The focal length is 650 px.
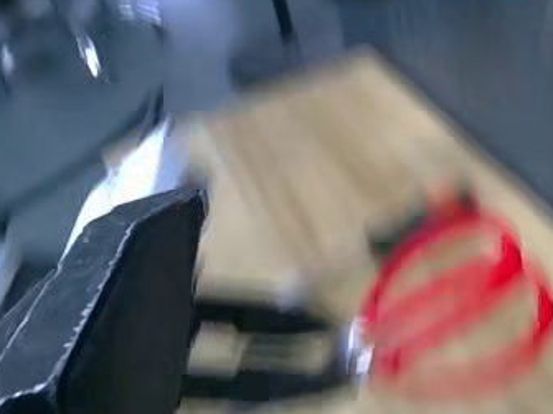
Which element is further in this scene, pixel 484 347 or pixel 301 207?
pixel 301 207

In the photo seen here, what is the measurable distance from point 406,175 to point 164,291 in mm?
436

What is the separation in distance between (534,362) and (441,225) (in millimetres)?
122

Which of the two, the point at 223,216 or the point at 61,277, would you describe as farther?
the point at 223,216

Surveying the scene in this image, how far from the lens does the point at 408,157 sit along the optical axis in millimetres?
525

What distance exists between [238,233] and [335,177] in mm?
90

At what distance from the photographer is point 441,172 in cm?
50.0

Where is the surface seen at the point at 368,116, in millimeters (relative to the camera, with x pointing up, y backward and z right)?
(82, -580, 84)

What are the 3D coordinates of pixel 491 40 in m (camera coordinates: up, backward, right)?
(0.122, -0.455, 0.158)

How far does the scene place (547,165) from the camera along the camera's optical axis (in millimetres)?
454

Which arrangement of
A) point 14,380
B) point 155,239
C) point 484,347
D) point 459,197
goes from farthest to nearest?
point 459,197
point 484,347
point 155,239
point 14,380

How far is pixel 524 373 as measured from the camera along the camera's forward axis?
0.366 meters

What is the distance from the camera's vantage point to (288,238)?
486 mm

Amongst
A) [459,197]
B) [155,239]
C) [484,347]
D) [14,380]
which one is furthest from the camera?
[459,197]

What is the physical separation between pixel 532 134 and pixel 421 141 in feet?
0.336

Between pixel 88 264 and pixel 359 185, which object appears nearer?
pixel 88 264

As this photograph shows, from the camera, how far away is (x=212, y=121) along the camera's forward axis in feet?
2.067

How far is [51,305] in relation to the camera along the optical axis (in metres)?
0.072

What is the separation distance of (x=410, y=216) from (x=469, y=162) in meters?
0.074

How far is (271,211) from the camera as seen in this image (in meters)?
0.513

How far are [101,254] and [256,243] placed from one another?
412mm

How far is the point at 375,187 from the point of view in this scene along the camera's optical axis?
0.505 m

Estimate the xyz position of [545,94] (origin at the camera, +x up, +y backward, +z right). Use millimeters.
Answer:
(75, -417, 182)
